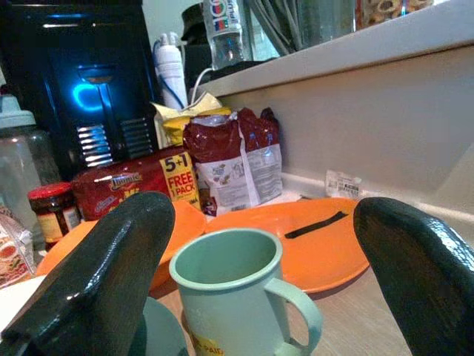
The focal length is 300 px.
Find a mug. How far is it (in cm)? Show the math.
Position in the image: (230, 297)
Edges: (179, 292), (304, 292)
Size in the image = 304 - 179 = 125 px
True size ≈ 8.5 cm
Distance from the camera = focal length * true size / size in the image = 300 * 8.5 / 125 = 20.4 cm
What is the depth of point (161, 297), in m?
0.327
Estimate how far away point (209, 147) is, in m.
0.513
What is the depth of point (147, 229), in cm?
8.1
